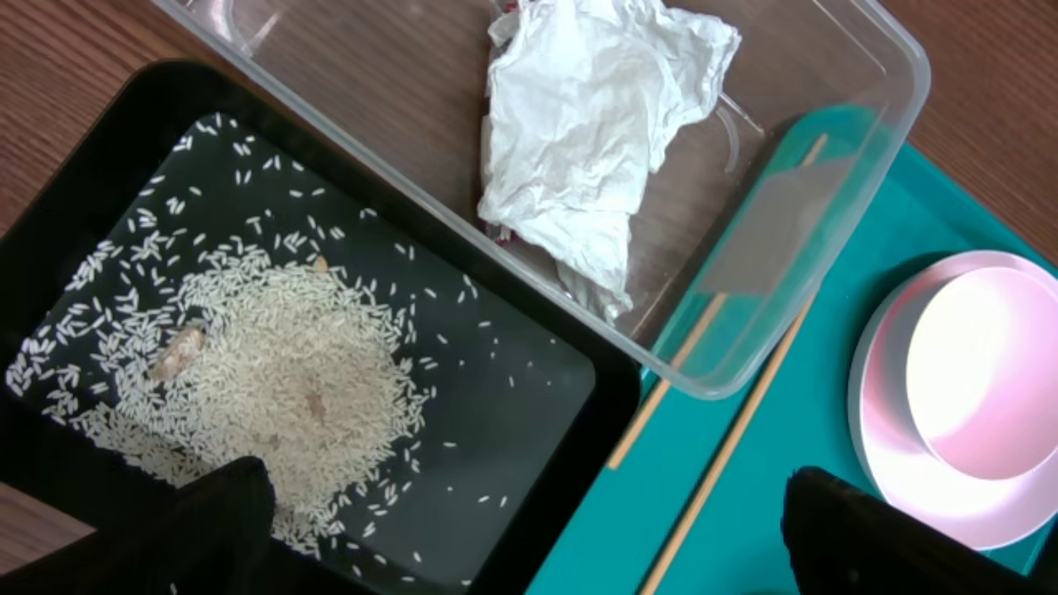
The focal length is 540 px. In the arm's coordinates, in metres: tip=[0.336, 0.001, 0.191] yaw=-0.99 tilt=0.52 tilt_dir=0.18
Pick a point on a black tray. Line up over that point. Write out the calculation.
Black tray: at (75, 476)
Where the gripper would land: (451, 367)
Error right in the picture ~ -0.169 m
Error up in the picture ~ -0.047 m
Picture right, in the arm's axes = (cos(yaw), sin(yaw)) = (cos(-0.99), sin(-0.99)) = (0.549, -0.836)
Picture up, in the arm's axes = (-sin(yaw), cos(yaw)) = (0.836, 0.549)
Move = error right * picture right + error up * picture up = -0.169 * (0.549, -0.836) + (-0.047) * (0.836, 0.549) = (-0.132, 0.115) m
New position = tip + move = (0.336, 0.001) + (-0.132, 0.115) = (0.204, 0.116) m
Length of the move = sqrt((-0.132)**2 + 0.115**2) = 0.175 m
Lined up before moving (within 0.02 m)? 0.175 >= 0.02, so no
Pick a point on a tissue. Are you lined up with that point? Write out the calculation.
Tissue: at (607, 71)
Where the gripper would land: (451, 367)
Error right in the picture ~ 0.069 m
Error up in the picture ~ 0.145 m
Picture right, in the arm's axes = (cos(yaw), sin(yaw)) = (cos(-0.99), sin(-0.99)) = (0.549, -0.836)
Picture up, in the arm's axes = (-sin(yaw), cos(yaw)) = (0.836, 0.549)
Move = error right * picture right + error up * picture up = 0.069 * (0.549, -0.836) + 0.145 * (0.836, 0.549) = (0.159, 0.022) m
New position = tip + move = (0.336, 0.001) + (0.159, 0.022) = (0.495, 0.023) m
Length of the move = sqrt(0.159**2 + 0.022**2) = 0.161 m
Lined up (within 0.02 m)? 0.161 >= 0.02, so no
